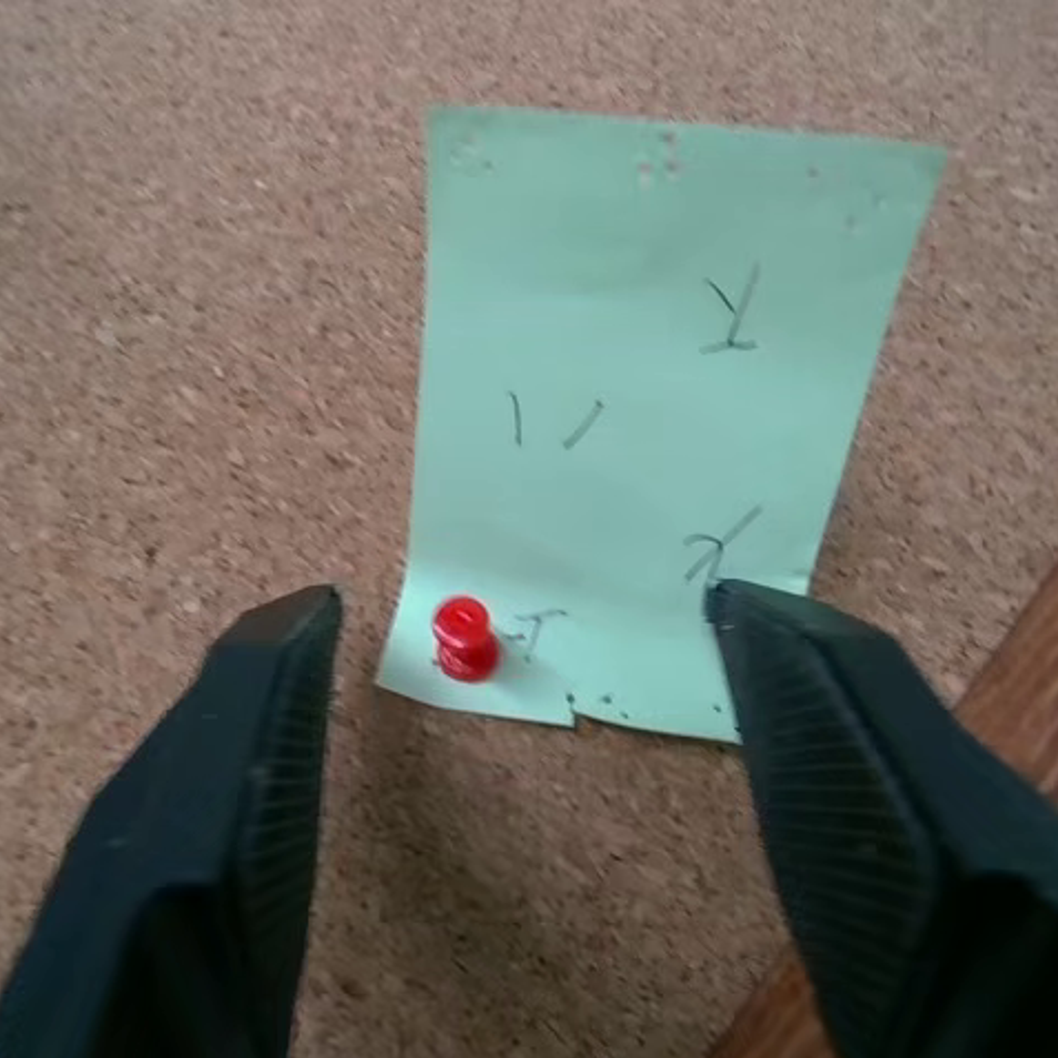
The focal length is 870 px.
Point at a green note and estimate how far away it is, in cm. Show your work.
Position in the image: (659, 298)
Endpoints: (633, 726), (688, 126)
Span in the image = √((688 - 633)² + (726 - 126)²) = 603 px
True span ≈ 6.9 cm
Distance = focal length · true span / span in the image = 870 · 6.9 / 603 = 10.0 cm
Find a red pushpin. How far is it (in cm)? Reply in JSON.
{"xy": [466, 648], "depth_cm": 10.5}
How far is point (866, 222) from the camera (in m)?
0.09
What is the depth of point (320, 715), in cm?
9.7
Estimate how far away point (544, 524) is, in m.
0.11
